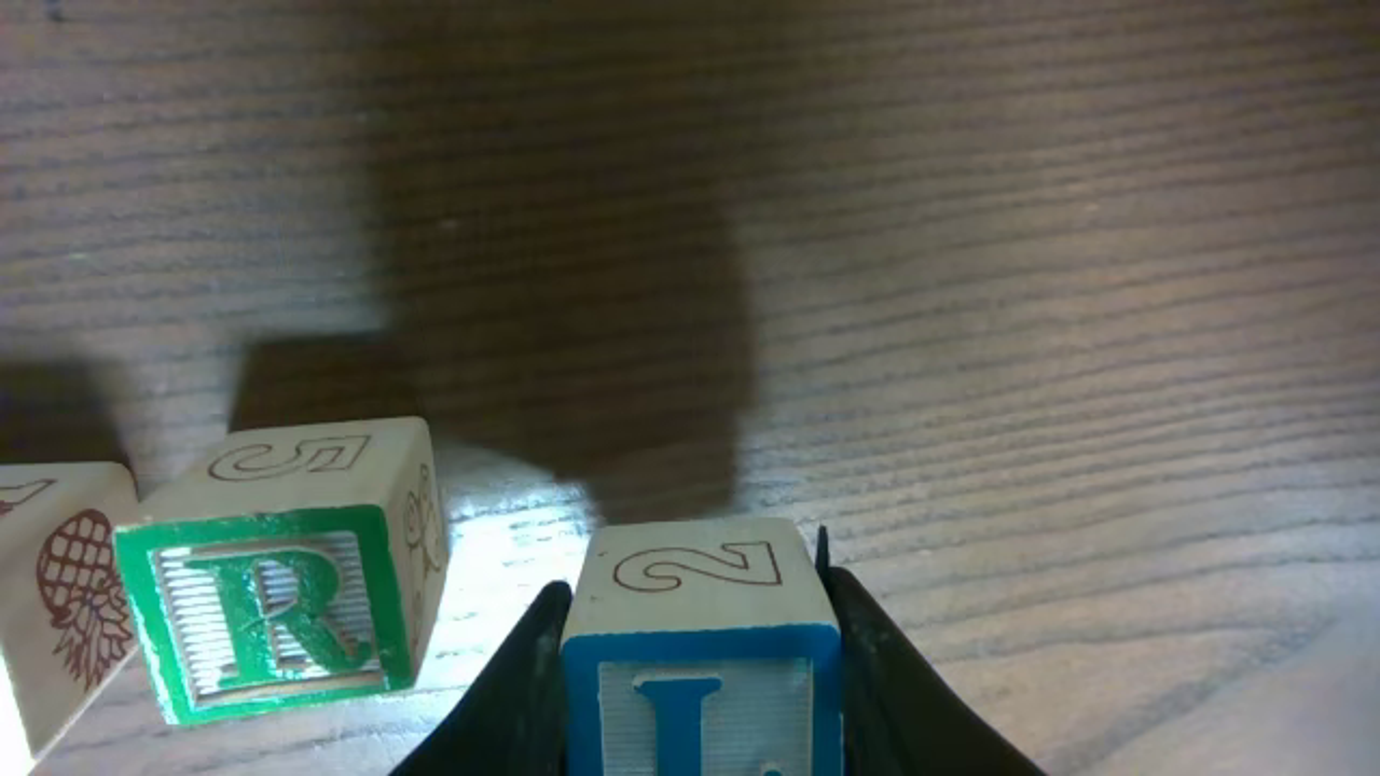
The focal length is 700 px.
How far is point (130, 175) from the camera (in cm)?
9.4
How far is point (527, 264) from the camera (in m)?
0.106
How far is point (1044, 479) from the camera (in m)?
0.135
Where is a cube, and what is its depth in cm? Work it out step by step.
Location: (701, 645)
Endpoints: (561, 646), (839, 646)
Apparent size = 839 - 561 = 278 px
Physical size ~ 2.9 cm
Depth = focal length * physical size / apparent size = 700 * 2.9 / 278 = 7.3 cm
